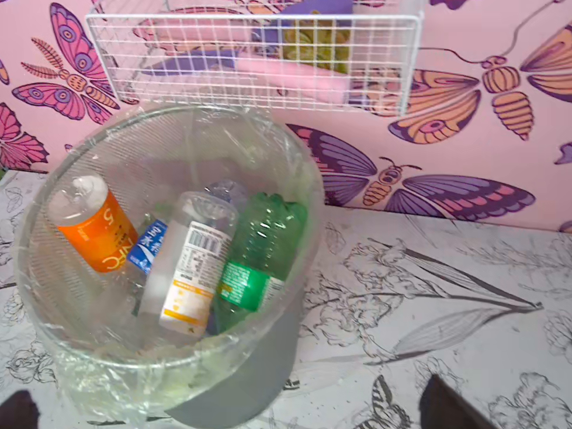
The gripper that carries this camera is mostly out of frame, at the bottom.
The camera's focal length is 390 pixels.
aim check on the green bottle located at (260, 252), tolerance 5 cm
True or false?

False.

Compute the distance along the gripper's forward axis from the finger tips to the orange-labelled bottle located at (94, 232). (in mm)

243 mm.

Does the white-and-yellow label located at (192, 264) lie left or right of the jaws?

Left.

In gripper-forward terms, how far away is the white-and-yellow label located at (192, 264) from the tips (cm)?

20.3 cm.

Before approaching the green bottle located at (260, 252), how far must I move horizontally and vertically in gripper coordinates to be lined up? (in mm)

Right by 25 mm and down by 111 mm.

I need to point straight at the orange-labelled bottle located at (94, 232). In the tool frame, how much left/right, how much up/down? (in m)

Left by 0.125 m and down by 0.107 m.

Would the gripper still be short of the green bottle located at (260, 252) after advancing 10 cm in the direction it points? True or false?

True.

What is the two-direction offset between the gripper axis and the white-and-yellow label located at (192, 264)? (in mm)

Left by 32 mm and down by 110 mm.

